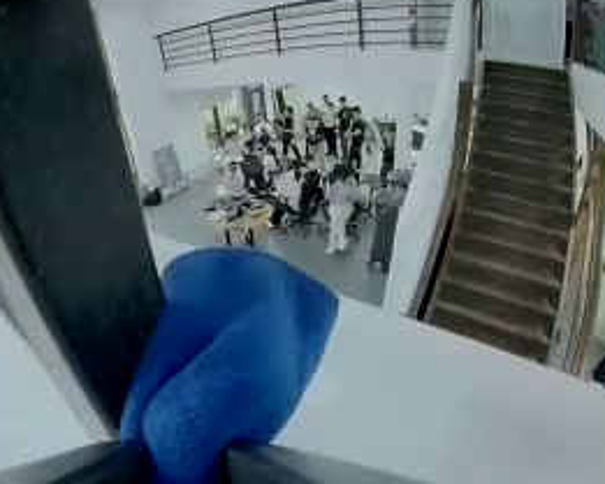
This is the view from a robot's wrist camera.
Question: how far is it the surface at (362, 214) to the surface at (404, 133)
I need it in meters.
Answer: 1.49 meters

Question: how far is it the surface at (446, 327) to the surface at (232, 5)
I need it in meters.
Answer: 6.49 meters

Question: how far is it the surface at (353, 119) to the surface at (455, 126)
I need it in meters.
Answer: 5.90 meters

